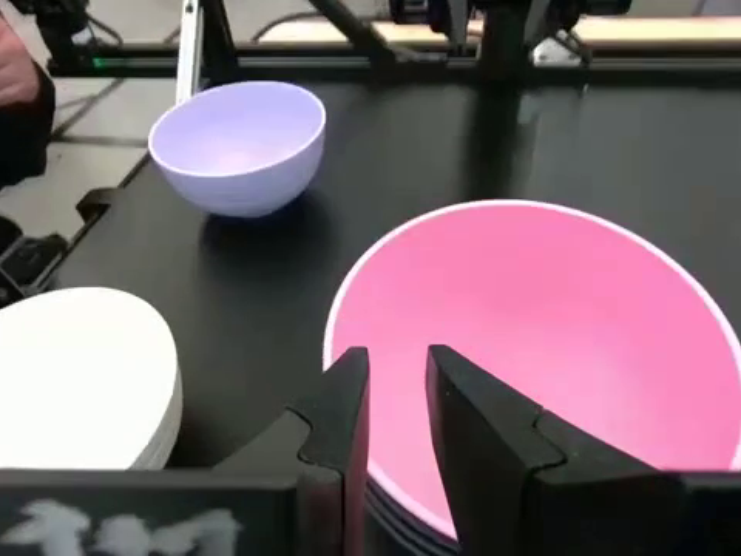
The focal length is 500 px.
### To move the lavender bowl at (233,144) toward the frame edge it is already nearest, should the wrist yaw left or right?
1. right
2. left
1.

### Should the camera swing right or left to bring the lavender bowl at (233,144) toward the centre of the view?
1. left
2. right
1.

